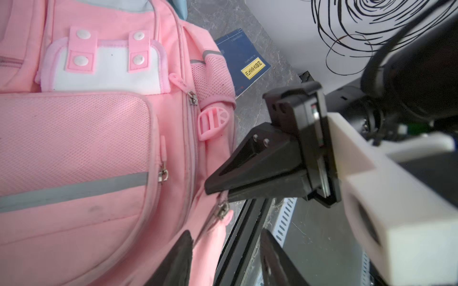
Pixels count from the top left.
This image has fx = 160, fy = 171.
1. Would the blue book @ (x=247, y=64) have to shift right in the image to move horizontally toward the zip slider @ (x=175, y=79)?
no
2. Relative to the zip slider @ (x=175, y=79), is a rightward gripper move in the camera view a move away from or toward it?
away from
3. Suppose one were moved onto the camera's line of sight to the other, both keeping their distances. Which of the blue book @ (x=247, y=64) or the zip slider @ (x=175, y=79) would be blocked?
the blue book
